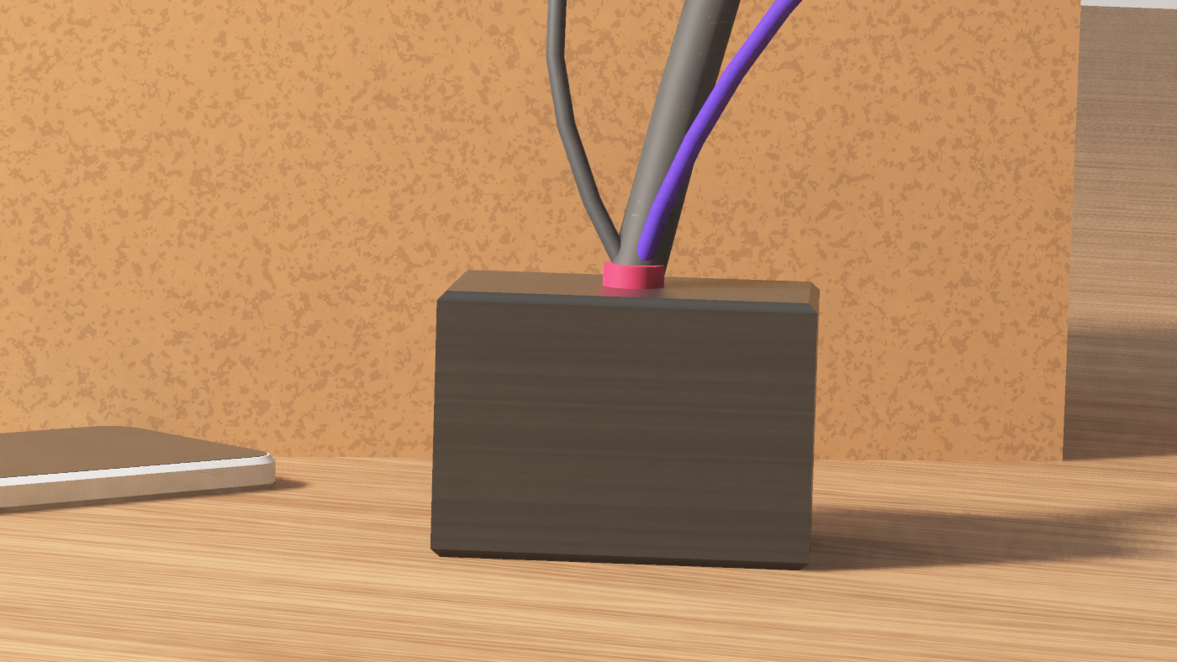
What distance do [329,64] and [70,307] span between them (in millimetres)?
91

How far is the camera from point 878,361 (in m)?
1.179

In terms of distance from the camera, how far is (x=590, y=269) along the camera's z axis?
3.815 feet

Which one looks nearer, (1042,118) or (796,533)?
(796,533)

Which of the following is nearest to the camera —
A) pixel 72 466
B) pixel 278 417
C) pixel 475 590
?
pixel 475 590

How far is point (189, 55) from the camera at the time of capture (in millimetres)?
1139

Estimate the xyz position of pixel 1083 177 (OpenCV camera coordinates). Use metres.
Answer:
(0.260, -0.081, 2.358)

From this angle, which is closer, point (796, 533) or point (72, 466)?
point (796, 533)

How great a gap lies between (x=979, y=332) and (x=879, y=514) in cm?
11.6

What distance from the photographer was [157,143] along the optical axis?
1.140 metres

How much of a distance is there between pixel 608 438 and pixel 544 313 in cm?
3.1

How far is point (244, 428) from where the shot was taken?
1.151 m

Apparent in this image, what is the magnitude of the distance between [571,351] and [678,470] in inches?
1.39

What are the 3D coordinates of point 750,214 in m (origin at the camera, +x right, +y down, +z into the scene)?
(0.042, -0.030, 1.169)

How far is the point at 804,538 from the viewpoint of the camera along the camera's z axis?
986mm

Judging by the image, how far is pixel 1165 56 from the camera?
410.5 centimetres

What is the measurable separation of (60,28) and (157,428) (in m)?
0.105

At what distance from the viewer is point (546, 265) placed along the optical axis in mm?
1161

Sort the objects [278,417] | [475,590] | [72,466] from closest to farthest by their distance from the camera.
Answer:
[475,590] < [72,466] < [278,417]

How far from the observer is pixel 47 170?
113.5 centimetres

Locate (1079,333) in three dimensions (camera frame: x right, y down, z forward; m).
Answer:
(0.168, 0.001, 1.535)

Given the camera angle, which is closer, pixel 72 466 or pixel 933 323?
pixel 72 466

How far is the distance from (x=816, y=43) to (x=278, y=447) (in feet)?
0.574
